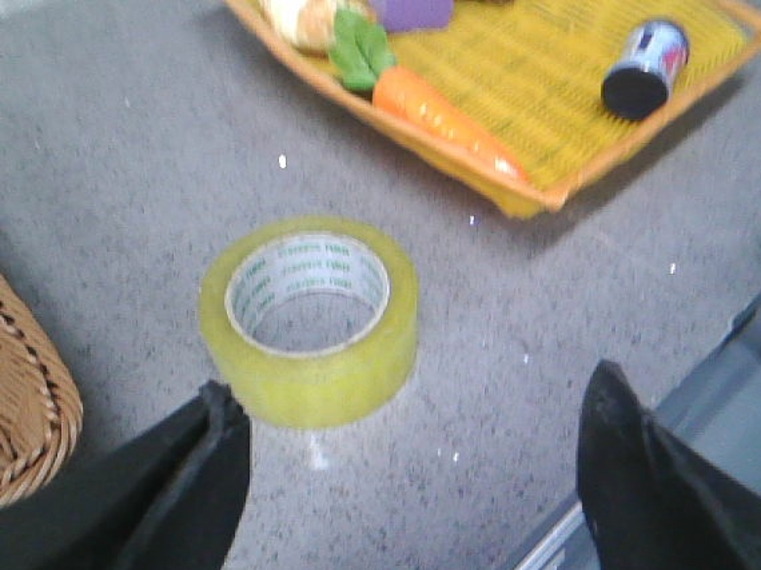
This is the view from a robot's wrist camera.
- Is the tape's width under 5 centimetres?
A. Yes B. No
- B
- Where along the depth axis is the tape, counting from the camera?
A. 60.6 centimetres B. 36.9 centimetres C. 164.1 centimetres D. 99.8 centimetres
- B
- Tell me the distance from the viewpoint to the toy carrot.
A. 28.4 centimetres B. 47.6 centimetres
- B
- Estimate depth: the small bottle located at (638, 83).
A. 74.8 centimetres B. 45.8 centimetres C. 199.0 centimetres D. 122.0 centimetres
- B
